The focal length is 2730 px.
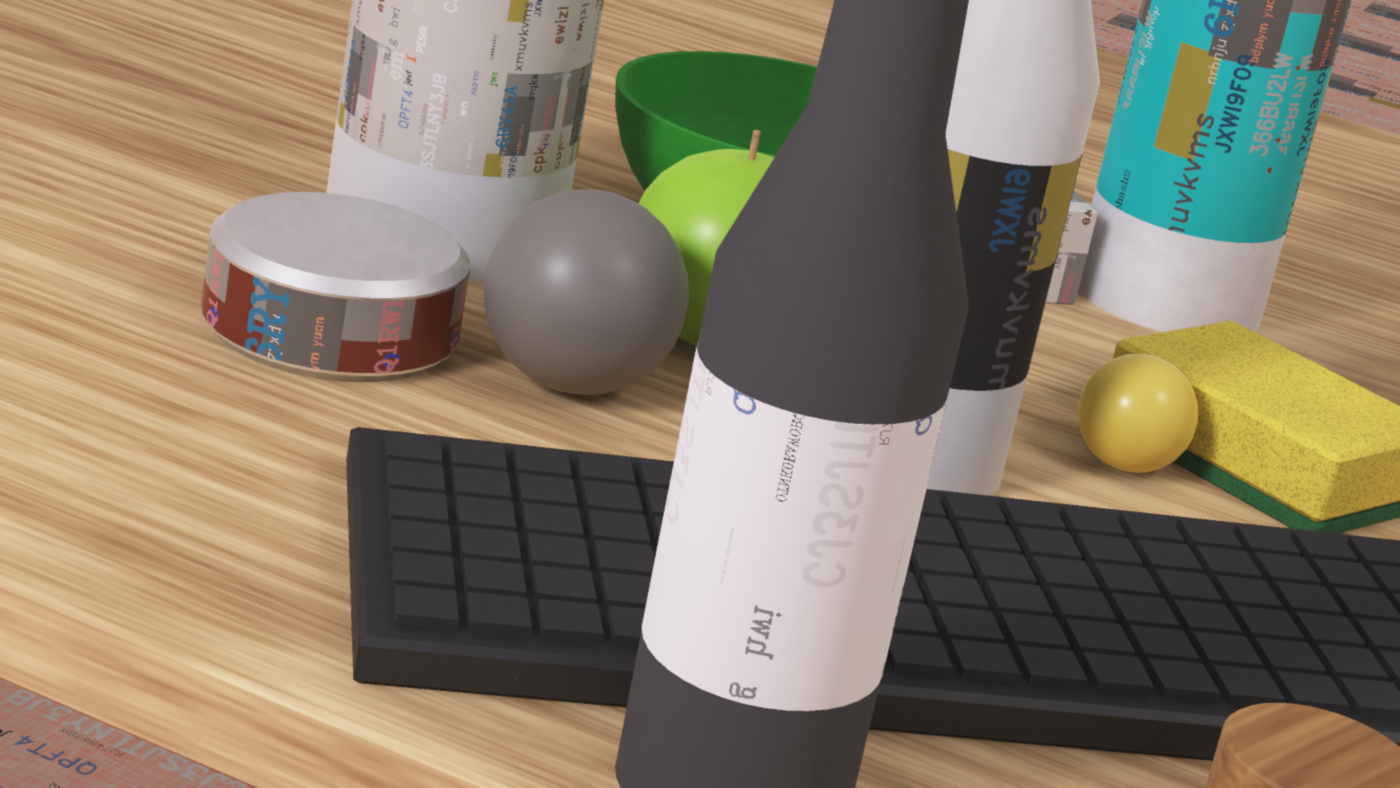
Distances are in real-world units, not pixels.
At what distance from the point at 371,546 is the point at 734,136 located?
0.41 metres

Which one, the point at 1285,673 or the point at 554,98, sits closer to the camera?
the point at 1285,673

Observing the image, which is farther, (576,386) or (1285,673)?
(576,386)

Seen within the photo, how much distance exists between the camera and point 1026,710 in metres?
0.73

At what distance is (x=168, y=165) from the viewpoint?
102.1cm

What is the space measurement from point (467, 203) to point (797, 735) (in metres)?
0.36

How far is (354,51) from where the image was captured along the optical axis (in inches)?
37.72

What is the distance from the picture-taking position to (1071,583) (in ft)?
2.59

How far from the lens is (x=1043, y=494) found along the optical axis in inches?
34.96

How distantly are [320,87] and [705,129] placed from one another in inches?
6.60

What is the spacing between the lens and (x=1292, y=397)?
36.33 inches

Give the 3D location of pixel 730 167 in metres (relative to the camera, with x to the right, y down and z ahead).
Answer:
(0.010, -0.077, 0.925)

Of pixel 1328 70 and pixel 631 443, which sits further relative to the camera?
pixel 1328 70

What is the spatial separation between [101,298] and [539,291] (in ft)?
0.50

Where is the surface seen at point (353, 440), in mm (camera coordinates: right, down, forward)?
(-102, 14, 801)

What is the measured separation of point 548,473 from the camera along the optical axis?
0.80m

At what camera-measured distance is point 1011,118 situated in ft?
2.67
